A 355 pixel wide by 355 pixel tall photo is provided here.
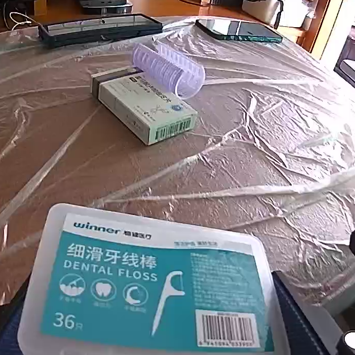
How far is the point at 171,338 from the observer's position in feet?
0.248

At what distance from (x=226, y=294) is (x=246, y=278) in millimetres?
11

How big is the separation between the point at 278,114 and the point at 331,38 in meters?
1.700

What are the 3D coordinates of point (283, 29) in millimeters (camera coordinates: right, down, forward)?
(590, -814, 1538)

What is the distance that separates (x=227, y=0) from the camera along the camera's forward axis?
159.8 centimetres

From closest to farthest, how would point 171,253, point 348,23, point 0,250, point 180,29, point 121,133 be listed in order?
point 171,253 → point 0,250 → point 121,133 → point 180,29 → point 348,23

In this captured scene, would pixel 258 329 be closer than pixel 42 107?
Yes

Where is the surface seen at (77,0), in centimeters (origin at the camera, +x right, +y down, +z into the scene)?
(-46.9, -87.7, 132.0)

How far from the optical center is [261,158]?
0.256m

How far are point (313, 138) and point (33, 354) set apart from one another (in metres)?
0.299

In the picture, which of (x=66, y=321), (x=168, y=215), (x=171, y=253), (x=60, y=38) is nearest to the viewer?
(x=66, y=321)

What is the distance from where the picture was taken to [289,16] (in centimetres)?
147.1

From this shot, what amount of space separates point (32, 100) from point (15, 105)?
0.055ft

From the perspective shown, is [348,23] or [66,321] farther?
[348,23]

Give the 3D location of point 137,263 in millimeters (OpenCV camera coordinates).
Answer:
(-12, 25, 91)

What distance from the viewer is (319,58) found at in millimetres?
1681

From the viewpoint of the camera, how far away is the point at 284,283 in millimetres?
99

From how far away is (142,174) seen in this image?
22.0 centimetres

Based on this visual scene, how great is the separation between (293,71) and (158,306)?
0.408m

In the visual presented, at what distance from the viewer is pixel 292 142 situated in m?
0.281

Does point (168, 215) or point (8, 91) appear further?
point (8, 91)

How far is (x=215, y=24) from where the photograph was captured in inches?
18.21

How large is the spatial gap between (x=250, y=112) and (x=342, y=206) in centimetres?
12.7
